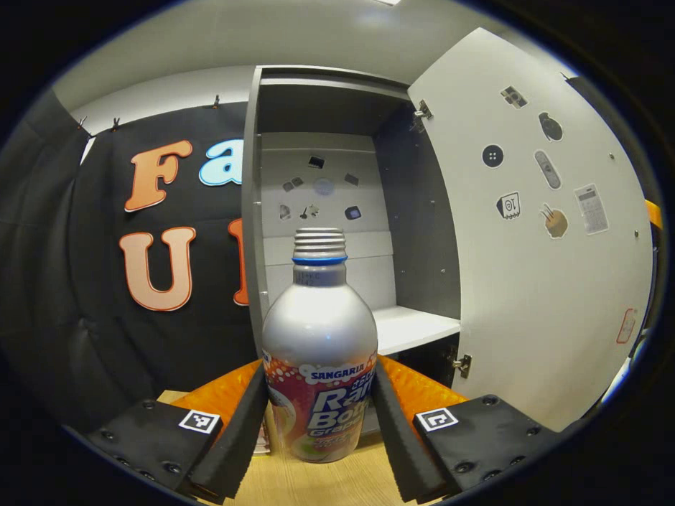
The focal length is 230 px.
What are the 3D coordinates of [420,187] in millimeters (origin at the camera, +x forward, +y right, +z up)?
(475, 188, 165)

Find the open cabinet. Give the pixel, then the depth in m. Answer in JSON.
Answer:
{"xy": [327, 210], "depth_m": 0.598}

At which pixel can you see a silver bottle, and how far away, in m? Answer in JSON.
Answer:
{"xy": [319, 339], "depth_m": 0.094}

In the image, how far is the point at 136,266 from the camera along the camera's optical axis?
20.49 inches

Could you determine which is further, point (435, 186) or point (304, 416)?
point (435, 186)

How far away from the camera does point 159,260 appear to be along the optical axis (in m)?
0.550

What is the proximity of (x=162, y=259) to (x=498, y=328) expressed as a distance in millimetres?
840

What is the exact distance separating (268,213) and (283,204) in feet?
0.153

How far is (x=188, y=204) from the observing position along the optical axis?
59.5 cm

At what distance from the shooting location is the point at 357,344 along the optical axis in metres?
0.099

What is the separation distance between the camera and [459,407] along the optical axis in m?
0.064

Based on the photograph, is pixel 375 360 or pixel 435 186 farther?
pixel 435 186

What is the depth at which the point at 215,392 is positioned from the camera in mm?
86

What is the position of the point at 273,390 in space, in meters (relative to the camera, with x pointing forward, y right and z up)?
(0.103, -0.034, -0.087)

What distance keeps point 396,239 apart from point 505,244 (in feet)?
1.102

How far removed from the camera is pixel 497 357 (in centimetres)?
26.4

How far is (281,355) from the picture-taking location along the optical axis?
96 mm

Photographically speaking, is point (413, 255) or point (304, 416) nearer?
point (304, 416)

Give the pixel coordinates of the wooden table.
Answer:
(319, 489)

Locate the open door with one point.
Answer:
[541, 245]

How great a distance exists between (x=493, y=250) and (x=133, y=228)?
938mm
